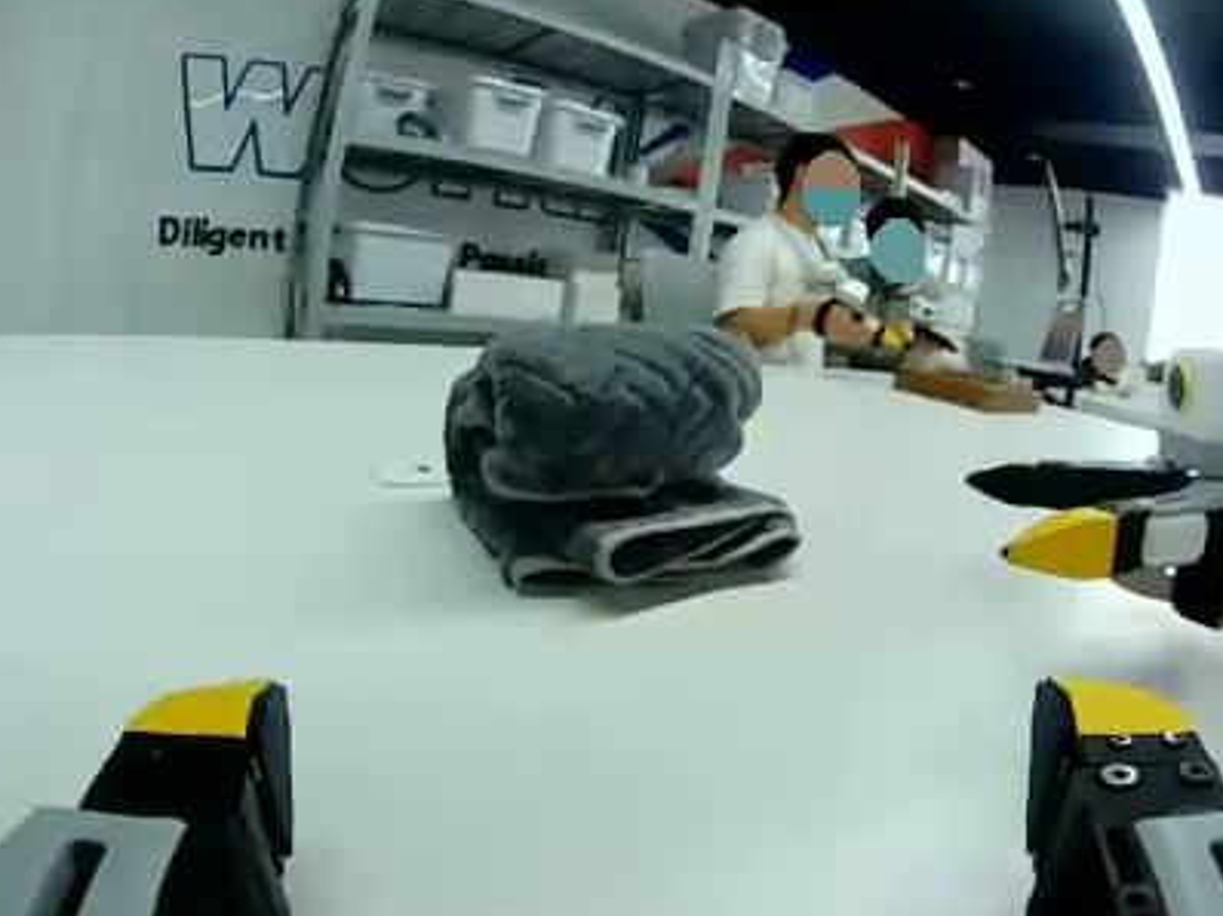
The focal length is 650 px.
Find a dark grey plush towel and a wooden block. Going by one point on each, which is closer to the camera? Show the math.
Dark grey plush towel: pixel (594, 434), depth: about 25.3 cm
Wooden block: pixel (957, 388), depth: about 126.7 cm
Compare the depths: 25.3 < 126.7
Closer to the camera: dark grey plush towel
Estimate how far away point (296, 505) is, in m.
0.29
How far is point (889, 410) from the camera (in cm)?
99.3
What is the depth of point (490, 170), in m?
2.25
